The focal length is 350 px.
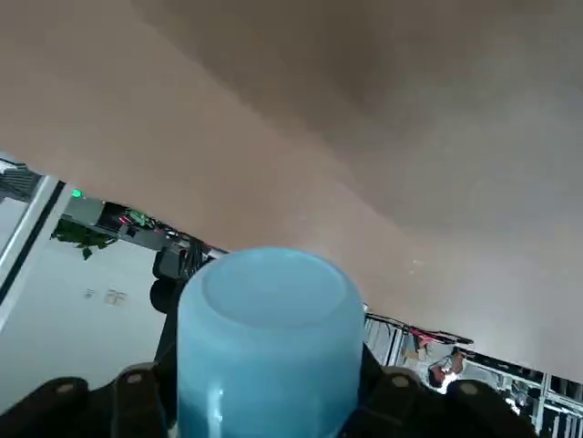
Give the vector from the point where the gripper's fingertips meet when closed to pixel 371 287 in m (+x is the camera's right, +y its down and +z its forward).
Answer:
(0.126, 0.045, 0.377)

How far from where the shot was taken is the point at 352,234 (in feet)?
0.894

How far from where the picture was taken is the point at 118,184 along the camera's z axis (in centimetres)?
41.1

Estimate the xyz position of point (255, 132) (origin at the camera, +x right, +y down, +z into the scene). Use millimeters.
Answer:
(-17, -41, 160)

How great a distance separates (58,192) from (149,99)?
0.446 m

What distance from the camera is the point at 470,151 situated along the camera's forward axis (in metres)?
0.119

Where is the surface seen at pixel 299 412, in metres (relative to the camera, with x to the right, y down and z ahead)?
(0.002, 0.050, 0.093)

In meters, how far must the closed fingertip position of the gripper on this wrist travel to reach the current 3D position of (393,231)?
0.115

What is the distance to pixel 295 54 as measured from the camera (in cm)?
10.2

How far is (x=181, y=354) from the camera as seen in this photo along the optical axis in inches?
4.01

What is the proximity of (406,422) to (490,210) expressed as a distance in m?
0.108

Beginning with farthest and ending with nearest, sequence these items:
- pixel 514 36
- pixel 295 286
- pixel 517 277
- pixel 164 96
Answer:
pixel 517 277 > pixel 164 96 > pixel 295 286 > pixel 514 36

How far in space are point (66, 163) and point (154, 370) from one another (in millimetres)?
369

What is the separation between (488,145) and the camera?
11.3 centimetres

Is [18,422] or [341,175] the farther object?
[341,175]

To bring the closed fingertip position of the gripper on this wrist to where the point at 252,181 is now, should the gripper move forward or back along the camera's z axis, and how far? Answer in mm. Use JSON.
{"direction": "forward", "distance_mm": 75}

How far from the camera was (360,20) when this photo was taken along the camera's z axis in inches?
3.30

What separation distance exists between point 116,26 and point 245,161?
95mm

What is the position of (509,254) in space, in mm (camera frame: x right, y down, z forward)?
(123, 17, 199)

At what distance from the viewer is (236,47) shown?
108 mm

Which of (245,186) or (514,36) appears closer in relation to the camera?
(514,36)

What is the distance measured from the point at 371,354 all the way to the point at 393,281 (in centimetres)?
31.0

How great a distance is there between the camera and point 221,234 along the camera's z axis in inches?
20.91

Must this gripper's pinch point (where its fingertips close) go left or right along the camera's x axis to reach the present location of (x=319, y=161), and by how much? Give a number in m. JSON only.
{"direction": "right", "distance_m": 0.021}

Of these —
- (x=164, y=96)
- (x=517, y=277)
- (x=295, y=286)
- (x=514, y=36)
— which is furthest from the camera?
(x=517, y=277)

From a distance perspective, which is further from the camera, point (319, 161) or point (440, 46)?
point (319, 161)

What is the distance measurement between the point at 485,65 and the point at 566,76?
0.017 m
